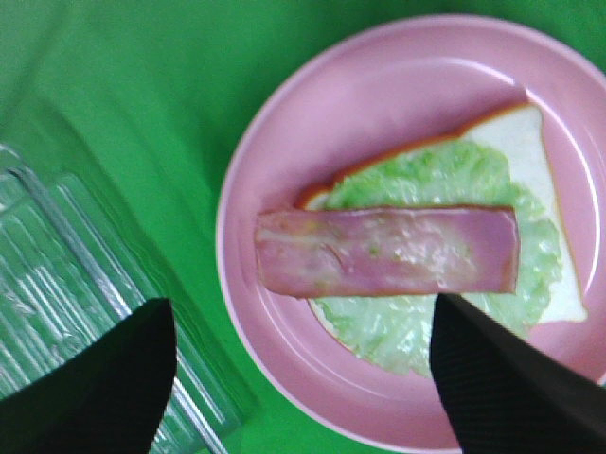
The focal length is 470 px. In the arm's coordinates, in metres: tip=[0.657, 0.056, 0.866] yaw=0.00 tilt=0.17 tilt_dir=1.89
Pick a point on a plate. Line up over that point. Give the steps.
Plate: at (407, 80)
Where the gripper would land: (308, 227)
Gap right in the image: about 0.045 m
Gap up in the image: about 0.070 m
Image right, in the arm's axes = (cos(yaw), sin(yaw)) = (cos(0.00), sin(0.00)) = (1.000, 0.000)
Image up, in the arm's axes = (-sin(yaw), cos(yaw)) = (0.000, 1.000)
Move = gap right * image right + gap up * image up = 0.045 * (1.000, 0.000) + 0.070 * (0.000, 1.000) = (0.045, 0.070) m
Target = tip + move = (0.657, 0.056) + (0.045, 0.070) = (0.702, 0.126) m
Distance to move = sqrt(0.045^2 + 0.070^2) = 0.083 m
Already lined up (within 0.02 m)? 0.083 >= 0.02, so no
